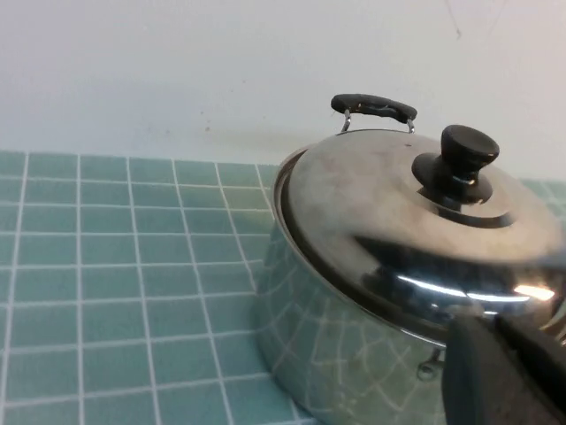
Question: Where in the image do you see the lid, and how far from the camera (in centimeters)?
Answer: column 416, row 222, 32.3 centimetres

